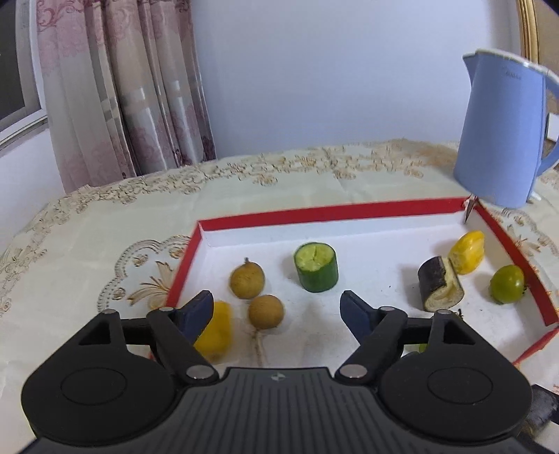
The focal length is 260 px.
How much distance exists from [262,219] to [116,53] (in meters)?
0.743

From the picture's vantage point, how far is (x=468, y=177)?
0.327 meters

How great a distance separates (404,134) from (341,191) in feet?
2.590

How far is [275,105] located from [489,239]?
0.991 m

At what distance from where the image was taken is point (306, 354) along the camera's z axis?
173 mm

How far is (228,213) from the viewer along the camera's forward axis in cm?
33.0

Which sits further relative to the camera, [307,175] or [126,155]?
[126,155]

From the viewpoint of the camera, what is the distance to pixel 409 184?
14.06 inches

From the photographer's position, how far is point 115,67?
1.828 ft

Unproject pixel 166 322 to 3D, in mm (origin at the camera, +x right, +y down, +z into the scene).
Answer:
(-40, 32, 85)

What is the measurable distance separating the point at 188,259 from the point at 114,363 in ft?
0.597

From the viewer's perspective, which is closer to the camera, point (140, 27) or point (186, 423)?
point (186, 423)

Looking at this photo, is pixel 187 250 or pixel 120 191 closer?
pixel 187 250

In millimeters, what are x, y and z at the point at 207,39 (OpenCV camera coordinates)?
(-308, -848, 891)

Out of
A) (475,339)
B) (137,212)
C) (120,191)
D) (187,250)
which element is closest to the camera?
(475,339)

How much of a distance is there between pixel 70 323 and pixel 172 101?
885mm

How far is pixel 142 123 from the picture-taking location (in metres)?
0.687

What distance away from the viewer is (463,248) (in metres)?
0.197

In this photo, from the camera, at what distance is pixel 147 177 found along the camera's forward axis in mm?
482

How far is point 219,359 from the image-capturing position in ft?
0.571

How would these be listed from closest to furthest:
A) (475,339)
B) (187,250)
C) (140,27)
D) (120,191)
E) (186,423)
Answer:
1. (186,423)
2. (475,339)
3. (187,250)
4. (120,191)
5. (140,27)

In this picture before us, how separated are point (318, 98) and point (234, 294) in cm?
95.2

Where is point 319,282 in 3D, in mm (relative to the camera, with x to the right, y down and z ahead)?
(33, 40, 204)
